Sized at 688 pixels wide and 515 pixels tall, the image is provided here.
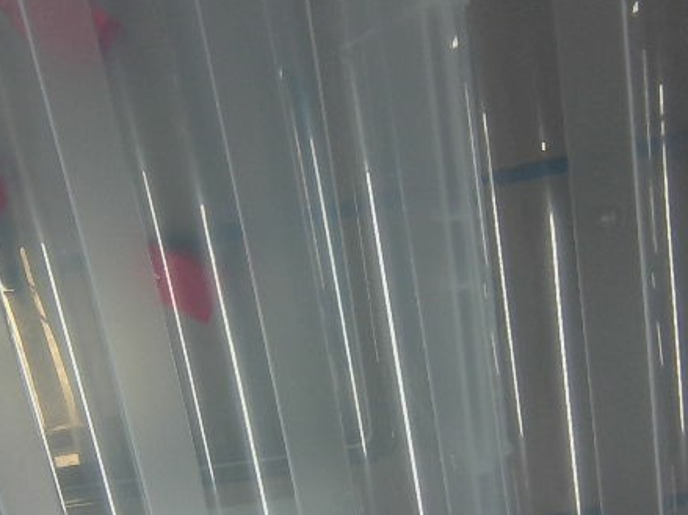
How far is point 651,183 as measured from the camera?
1.507 feet

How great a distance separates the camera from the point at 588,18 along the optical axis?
17.30 inches

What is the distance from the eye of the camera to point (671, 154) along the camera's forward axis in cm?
45.7

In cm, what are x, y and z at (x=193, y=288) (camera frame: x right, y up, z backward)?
(-9.3, -1.9, -44.2)

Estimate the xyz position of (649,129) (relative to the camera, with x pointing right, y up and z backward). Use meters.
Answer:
(0.184, 0.077, -0.453)

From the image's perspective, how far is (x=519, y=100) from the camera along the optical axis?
1.460 ft

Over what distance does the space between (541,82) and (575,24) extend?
37mm

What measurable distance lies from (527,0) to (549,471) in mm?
300

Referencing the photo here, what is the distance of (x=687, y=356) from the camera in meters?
0.48

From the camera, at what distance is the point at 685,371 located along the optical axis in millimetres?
484

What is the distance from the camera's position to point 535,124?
448 mm

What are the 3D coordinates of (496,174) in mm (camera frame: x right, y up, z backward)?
(92, 50, -451)

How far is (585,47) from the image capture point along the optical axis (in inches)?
17.41

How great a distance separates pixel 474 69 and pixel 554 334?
17.4cm

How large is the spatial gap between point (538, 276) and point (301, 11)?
0.22 m

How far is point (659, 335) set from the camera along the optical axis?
47.8 cm
